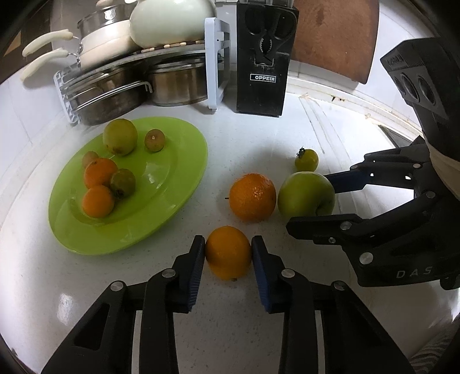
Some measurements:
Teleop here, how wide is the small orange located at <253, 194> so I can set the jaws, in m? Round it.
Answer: 0.04
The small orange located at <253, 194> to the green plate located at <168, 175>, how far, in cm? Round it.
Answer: 10
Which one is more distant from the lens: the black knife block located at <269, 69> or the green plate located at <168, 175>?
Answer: black knife block
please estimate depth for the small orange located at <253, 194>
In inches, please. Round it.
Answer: 5
